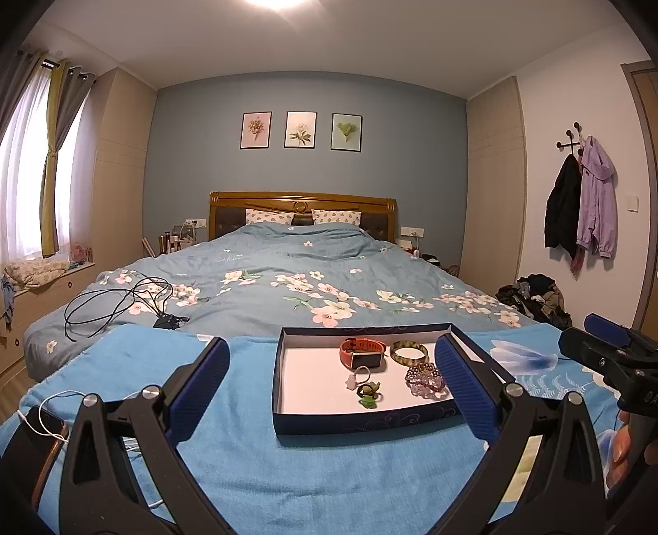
Of the spot at pixel 345,340 and the spot at pixel 415,168, the lower depth value goes to the spot at pixel 345,340.
Of the spot at pixel 450,415 and the spot at pixel 244,190, the camera is closer to the spot at pixel 450,415.
Subtracting the depth of the spot at pixel 429,336 from that of the spot at pixel 543,315 gives 0.73 m.
The spot at pixel 172,81 appears at a camera distance of 1.85 m.
The distance of the spot at pixel 244,190 from the spot at pixel 543,315 is about 2.68 m.
